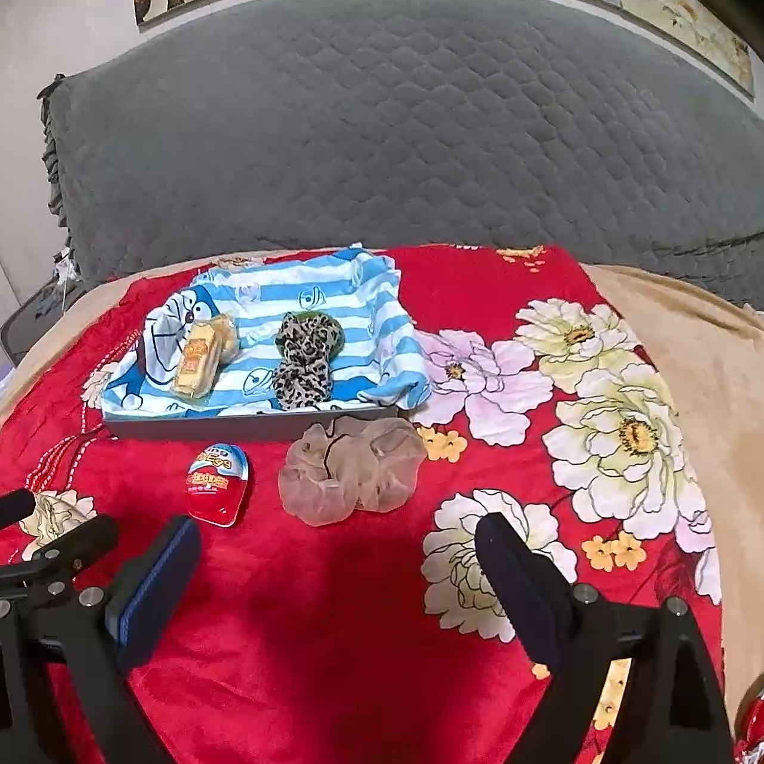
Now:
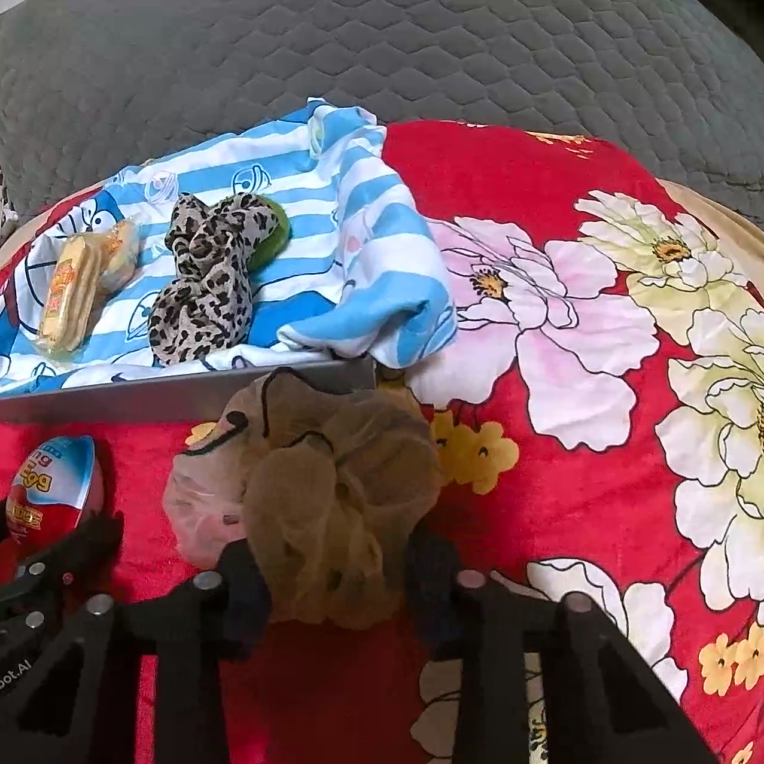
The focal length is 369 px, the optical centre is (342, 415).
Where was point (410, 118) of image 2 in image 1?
[415, 242]
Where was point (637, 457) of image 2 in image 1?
[529, 449]
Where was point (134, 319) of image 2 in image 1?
[247, 383]
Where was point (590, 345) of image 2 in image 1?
[508, 399]
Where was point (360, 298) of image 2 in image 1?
[393, 380]
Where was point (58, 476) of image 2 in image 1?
[233, 461]
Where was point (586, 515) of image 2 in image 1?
[496, 472]
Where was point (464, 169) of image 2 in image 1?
[449, 293]
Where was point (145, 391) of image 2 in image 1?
[278, 420]
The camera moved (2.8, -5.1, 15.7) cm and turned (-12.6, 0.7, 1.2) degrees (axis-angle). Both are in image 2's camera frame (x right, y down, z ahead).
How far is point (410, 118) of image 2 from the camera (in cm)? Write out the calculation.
Same point in image 1: (415, 242)
Lens distortion: too large to triangulate
Estimated depth ~ 37.1 cm
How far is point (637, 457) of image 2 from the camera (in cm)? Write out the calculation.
Same point in image 1: (529, 449)
Lens distortion: too large to triangulate
Estimated depth ~ 10.9 cm
